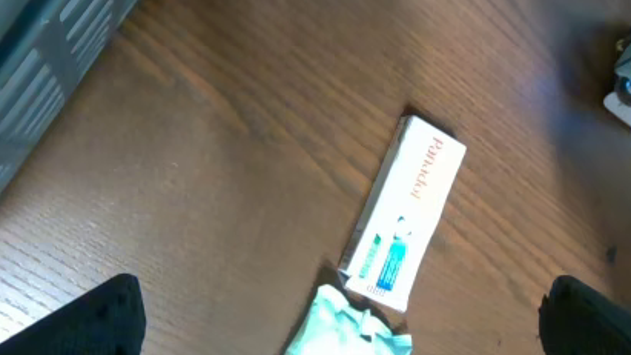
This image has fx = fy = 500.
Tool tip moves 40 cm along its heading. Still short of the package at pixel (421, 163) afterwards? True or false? False.
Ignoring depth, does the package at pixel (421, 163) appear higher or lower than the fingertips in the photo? Higher.
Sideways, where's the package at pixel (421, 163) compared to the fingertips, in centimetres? right 5.9
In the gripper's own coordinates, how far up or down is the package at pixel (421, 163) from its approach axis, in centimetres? down 11.0
